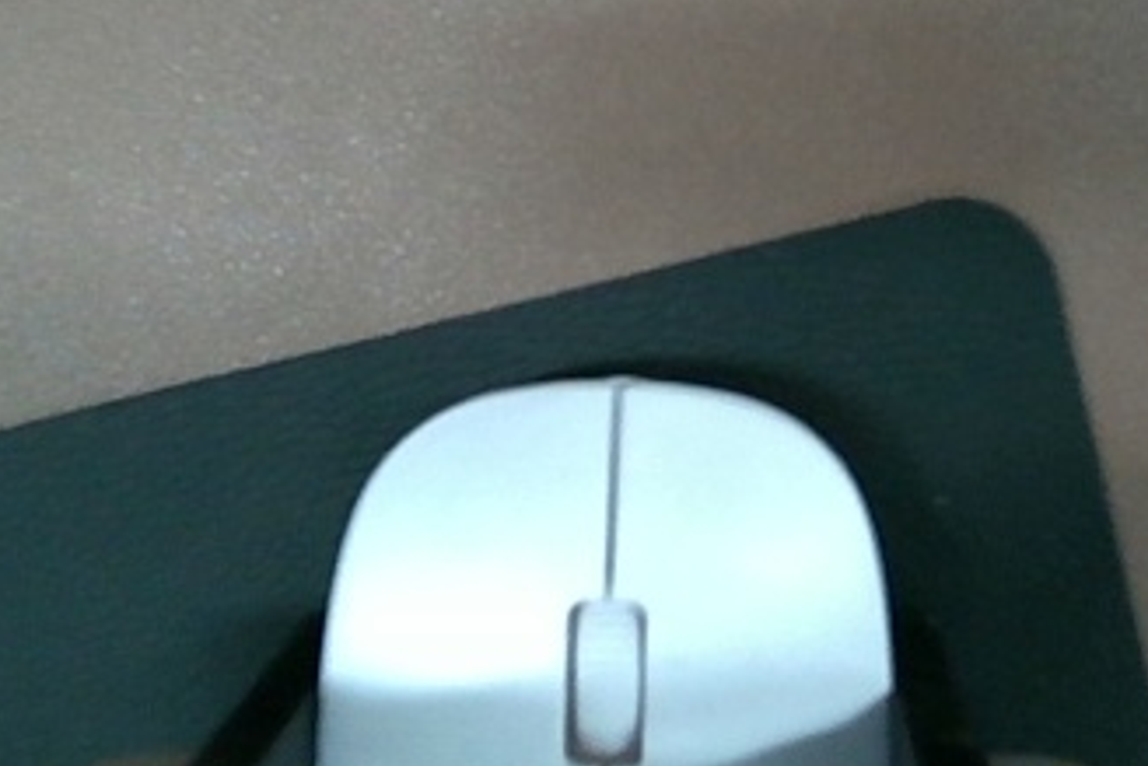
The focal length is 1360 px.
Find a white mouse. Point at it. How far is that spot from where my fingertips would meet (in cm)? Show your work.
Where the fingertips would meet: pixel (615, 727), depth ≈ 16.4 cm
White mouse: pixel (607, 680), depth ≈ 12.9 cm
Ahead = object depth − fingertip depth = 12.9 − 16.4 = -3.5 cm
Right of the fingertips ≈ 0.1 cm
Down from the fingertips ≈ -1.8 cm
Total distance = √(ahead² + right² + down²) = √((-3.5)² + 0.1² + (-1.8)²) = 3.9 cm
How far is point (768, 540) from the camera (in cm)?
13.2
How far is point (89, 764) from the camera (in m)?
0.157
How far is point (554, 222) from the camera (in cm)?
15.3
